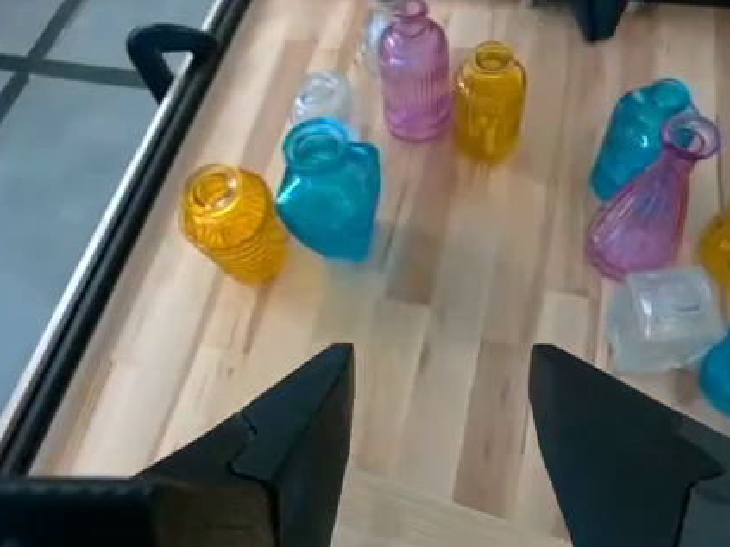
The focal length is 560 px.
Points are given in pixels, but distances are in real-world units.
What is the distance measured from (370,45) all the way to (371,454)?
1.122ft

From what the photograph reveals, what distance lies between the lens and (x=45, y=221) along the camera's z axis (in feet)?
5.472

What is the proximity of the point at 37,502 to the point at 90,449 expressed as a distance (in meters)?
0.467

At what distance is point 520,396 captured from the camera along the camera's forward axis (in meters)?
0.412

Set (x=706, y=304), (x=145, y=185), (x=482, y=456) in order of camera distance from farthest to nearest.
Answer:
(x=145, y=185)
(x=482, y=456)
(x=706, y=304)

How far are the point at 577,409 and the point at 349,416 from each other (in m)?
0.039

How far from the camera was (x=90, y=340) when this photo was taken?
486 mm

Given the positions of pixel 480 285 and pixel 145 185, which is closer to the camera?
pixel 480 285

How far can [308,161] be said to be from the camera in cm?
38.8

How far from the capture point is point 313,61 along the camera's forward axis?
594mm

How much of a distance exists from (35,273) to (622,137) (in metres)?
1.614

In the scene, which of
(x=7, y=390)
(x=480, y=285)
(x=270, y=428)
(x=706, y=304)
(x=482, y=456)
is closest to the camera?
(x=270, y=428)

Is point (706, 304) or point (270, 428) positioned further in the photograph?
point (706, 304)

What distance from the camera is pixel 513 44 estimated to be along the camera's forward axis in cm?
56.8

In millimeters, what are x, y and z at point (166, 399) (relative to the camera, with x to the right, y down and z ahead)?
(-157, 100, 453)

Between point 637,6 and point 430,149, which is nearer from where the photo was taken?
point 430,149

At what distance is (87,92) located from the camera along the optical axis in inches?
74.56

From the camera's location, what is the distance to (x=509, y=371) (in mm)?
421

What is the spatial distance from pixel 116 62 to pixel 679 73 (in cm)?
189.3

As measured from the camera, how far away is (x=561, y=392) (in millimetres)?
88

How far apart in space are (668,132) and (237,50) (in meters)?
0.460

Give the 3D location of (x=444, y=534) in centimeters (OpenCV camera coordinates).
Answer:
(3.6, 11.7, 24.9)

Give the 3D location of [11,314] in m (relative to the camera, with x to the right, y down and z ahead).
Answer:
(-0.940, 0.111, 1.540)
